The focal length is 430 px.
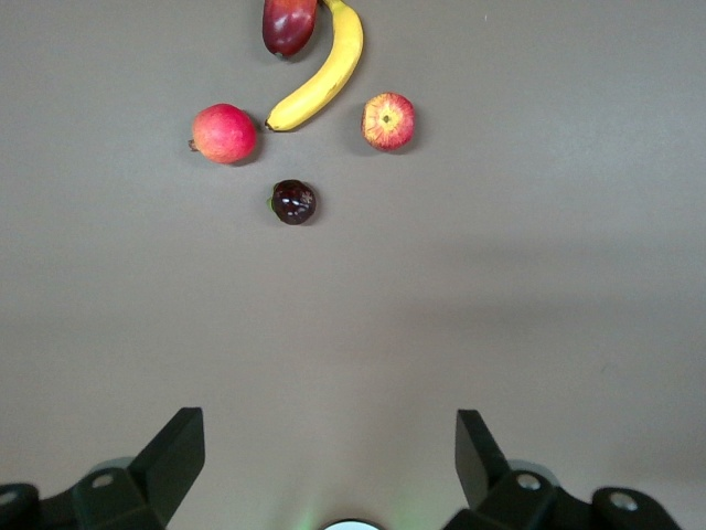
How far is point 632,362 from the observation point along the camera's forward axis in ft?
2.086

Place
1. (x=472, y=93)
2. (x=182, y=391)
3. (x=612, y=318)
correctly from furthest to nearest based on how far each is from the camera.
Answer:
(x=182, y=391) > (x=612, y=318) > (x=472, y=93)

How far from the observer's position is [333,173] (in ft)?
1.981

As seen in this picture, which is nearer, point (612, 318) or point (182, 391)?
point (612, 318)

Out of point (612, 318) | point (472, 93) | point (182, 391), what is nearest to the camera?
point (472, 93)

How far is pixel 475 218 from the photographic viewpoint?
0.606m

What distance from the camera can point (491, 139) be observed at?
1.927 ft

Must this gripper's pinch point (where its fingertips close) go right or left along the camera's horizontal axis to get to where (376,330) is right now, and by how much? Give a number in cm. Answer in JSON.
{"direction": "right", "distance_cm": 4.0}

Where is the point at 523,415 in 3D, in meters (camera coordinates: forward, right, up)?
(0.657, 0.258, -0.225)

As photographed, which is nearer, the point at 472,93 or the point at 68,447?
the point at 472,93

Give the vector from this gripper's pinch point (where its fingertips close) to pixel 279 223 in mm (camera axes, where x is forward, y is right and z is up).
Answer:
(454, -101, 129)

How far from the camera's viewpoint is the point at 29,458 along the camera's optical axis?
2.296 feet

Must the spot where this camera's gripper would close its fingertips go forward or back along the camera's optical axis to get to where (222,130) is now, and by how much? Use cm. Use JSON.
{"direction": "forward", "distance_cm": 37.2}

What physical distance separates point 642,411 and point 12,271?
38.78 inches

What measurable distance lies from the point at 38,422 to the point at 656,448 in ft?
3.231

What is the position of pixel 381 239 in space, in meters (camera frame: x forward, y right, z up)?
(0.617, 0.035, 0.044)

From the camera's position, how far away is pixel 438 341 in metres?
0.641

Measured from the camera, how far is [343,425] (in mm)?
671

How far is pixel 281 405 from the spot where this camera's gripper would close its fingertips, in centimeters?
53.7

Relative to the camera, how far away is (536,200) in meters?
0.599

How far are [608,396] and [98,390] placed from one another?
2.607ft

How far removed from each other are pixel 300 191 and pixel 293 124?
0.092 m

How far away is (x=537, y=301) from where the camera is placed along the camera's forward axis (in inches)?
24.58

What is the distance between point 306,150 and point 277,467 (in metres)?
0.497

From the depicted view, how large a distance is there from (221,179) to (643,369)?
26.97 inches

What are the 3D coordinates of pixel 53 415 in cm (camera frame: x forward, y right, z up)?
(68.5, -49.0, -23.6)
